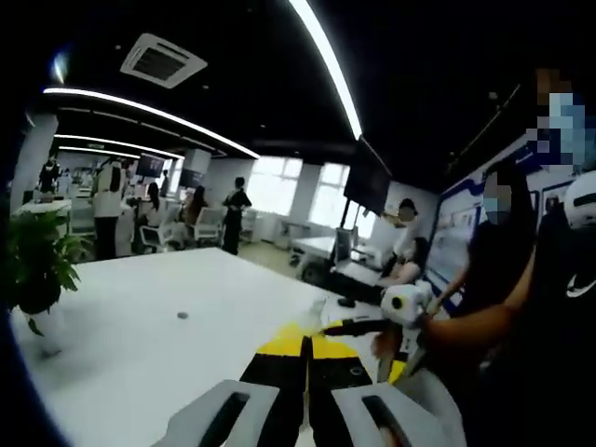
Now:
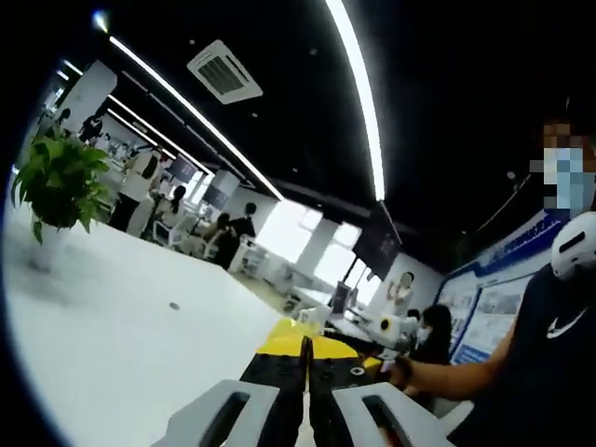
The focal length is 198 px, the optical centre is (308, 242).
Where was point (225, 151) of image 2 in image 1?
[187, 131]
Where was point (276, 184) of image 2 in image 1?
[248, 145]
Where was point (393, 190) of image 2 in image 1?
[370, 122]
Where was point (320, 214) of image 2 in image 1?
[300, 161]
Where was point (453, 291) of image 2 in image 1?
[452, 212]
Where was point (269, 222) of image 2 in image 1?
[252, 183]
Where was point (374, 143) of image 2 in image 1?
[339, 81]
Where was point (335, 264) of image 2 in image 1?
[328, 205]
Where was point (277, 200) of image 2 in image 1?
[254, 159]
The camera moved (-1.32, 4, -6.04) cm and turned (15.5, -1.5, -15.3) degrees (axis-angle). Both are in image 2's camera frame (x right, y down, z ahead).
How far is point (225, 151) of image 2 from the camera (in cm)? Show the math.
In image 1: (187, 131)
Lens distortion: too large to triangulate
Depth ≈ 496.6 cm
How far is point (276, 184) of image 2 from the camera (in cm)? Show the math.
In image 1: (248, 145)
Lens distortion: too large to triangulate
Depth ≈ 540.8 cm
